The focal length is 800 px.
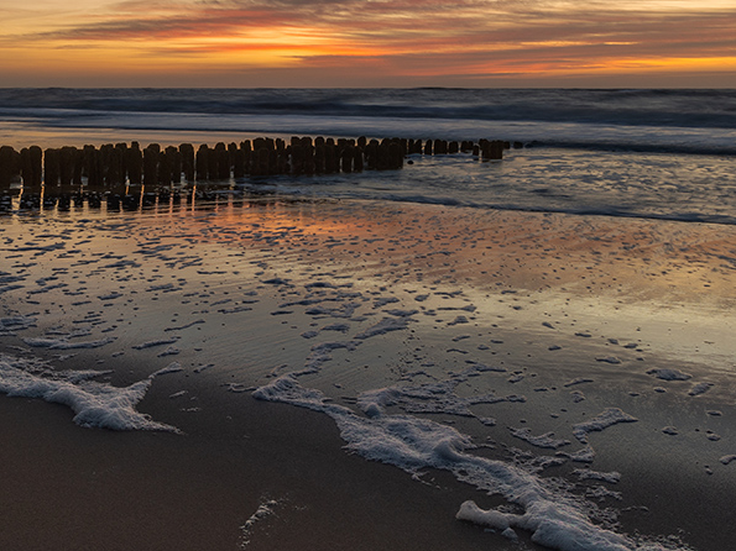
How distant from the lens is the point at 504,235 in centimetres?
1012

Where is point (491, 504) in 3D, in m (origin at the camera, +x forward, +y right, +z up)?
(3.57, 0.52, -0.99)

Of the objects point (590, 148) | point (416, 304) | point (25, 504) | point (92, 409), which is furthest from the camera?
point (590, 148)

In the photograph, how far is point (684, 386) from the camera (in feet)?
16.8

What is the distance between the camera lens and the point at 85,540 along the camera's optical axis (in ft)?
9.89

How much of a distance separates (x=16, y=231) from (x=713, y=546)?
8110 mm

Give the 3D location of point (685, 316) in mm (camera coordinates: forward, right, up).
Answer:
(6708, 2506, -319)

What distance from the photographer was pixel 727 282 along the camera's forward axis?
316 inches

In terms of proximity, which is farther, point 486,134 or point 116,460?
point 486,134

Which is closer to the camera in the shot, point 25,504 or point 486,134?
point 25,504

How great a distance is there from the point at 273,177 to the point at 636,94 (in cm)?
5259

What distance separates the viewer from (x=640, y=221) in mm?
11834

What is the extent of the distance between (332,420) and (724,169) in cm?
1895

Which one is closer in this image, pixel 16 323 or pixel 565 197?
pixel 16 323

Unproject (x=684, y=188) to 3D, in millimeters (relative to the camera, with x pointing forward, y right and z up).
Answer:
(16342, 6132, 1734)

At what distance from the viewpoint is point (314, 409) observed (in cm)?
443

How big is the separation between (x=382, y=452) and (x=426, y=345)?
69.1 inches

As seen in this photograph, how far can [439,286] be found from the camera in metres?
7.33

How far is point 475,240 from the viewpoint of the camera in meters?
9.71

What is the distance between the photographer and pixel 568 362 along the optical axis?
543 cm

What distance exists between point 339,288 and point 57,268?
2.68m

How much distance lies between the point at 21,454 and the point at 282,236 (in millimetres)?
6032

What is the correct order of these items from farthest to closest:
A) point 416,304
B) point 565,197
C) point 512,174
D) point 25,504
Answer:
1. point 512,174
2. point 565,197
3. point 416,304
4. point 25,504
